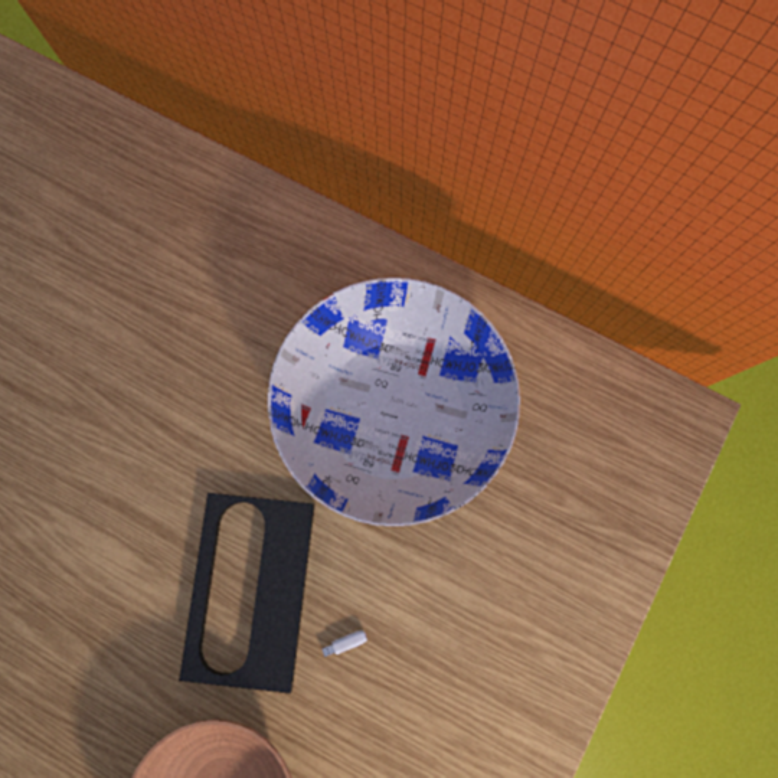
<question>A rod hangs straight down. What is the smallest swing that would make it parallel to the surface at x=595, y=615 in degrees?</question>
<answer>90</answer>
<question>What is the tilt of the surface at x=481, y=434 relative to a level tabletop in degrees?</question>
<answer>48</answer>
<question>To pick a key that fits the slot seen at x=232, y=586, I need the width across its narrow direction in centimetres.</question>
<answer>5.3</answer>
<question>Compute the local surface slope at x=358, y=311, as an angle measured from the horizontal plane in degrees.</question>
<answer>57</answer>
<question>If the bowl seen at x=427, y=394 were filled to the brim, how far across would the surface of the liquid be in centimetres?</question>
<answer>25.5</answer>
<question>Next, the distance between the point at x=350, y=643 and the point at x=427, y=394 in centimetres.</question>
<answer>28.3</answer>
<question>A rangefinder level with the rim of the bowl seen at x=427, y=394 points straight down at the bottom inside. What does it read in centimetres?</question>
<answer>8.1</answer>
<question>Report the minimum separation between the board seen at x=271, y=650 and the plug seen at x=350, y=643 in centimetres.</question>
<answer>2.7</answer>
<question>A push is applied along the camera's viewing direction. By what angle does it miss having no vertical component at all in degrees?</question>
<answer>79</answer>
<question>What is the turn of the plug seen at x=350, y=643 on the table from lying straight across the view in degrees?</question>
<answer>22</answer>
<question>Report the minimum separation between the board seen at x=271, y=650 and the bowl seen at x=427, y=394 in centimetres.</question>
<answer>3.3</answer>
